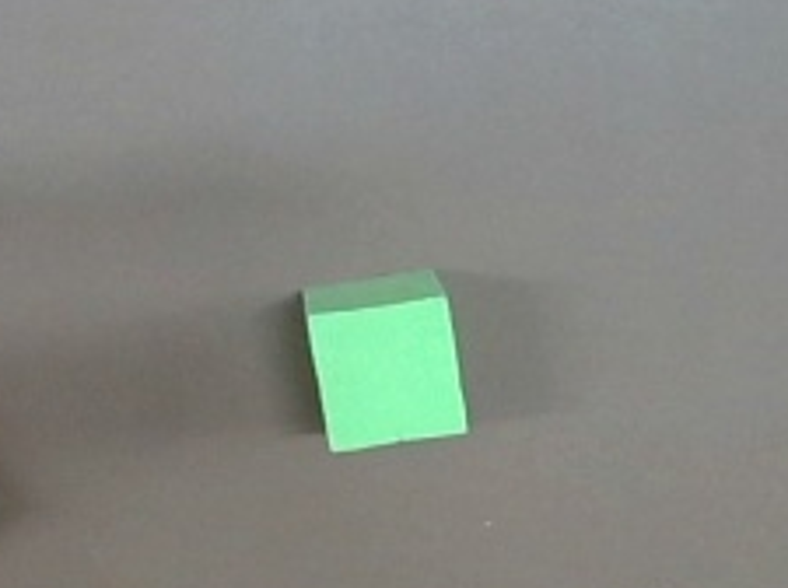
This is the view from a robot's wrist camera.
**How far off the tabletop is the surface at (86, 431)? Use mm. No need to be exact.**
0 mm

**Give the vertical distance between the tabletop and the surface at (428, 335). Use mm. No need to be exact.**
58 mm

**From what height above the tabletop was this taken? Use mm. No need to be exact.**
610 mm

